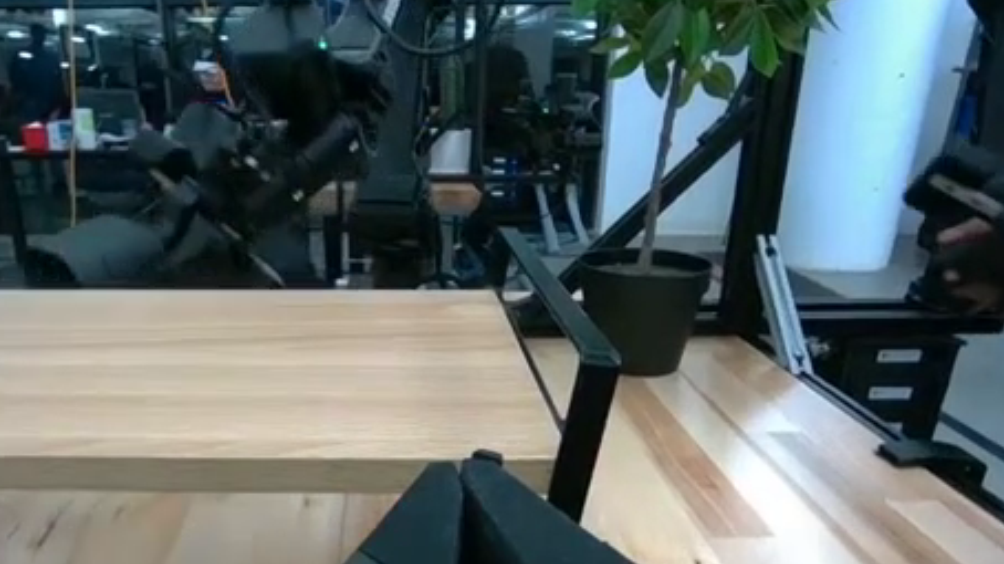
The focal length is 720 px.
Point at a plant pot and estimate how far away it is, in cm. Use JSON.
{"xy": [642, 301], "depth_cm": 62.0}
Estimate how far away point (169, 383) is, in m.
0.239
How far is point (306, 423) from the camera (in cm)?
21.5
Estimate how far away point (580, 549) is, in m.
0.074
